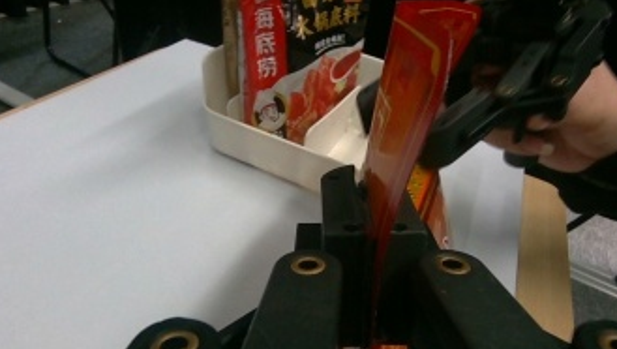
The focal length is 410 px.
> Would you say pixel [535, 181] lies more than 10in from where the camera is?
Yep
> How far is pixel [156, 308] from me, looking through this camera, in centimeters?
27.2cm or so.
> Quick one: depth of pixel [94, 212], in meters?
It's roughly 0.329m from the lens.
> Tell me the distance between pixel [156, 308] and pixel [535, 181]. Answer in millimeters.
Close to 450mm.
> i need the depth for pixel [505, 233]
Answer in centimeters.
Its depth is about 38.2cm.
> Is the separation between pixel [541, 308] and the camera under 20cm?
Nope
